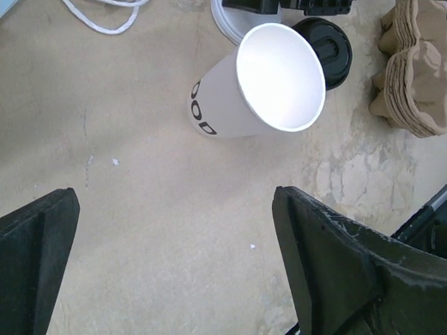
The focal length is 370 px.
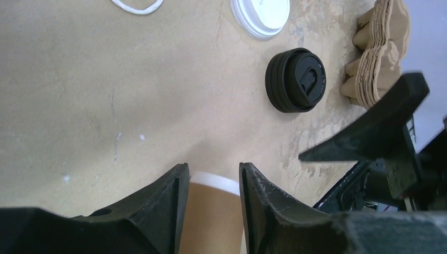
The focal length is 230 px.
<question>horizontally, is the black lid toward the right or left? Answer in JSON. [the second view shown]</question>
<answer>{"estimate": "right"}</answer>
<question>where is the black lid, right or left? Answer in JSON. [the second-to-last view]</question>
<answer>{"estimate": "right"}</answer>
